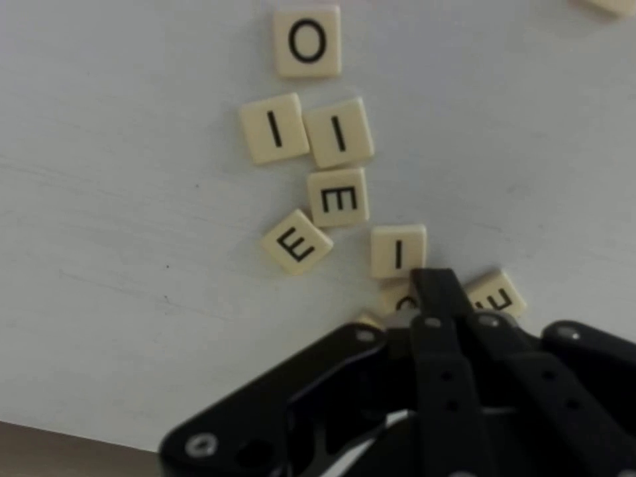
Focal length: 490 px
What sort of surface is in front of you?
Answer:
A pale, whitish flat surface
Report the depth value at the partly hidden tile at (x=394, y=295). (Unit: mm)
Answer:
Around 171 mm
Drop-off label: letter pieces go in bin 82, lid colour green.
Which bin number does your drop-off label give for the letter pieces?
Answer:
Bin 82
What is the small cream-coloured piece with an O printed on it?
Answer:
It's a letter tile, like the ones used in word games.
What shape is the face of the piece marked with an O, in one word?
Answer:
Square
